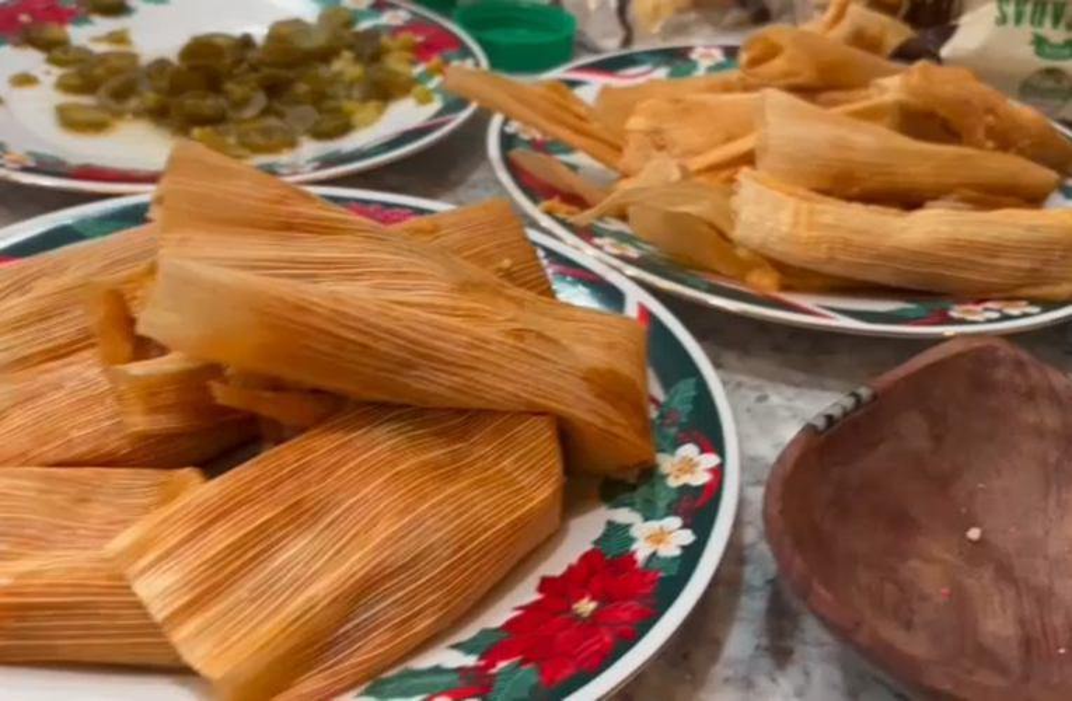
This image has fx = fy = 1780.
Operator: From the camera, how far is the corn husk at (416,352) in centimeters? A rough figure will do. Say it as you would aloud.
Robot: Fifty-two centimetres.
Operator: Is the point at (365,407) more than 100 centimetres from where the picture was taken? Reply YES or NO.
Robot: NO.
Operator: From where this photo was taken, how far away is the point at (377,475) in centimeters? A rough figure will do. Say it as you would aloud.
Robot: Fifty centimetres.
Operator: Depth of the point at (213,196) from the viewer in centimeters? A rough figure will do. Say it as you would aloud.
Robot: Fifty-three centimetres.
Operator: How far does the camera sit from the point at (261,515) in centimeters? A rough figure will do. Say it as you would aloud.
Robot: Forty-nine centimetres.
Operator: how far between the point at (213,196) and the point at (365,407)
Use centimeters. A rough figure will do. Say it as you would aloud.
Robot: Eight centimetres.
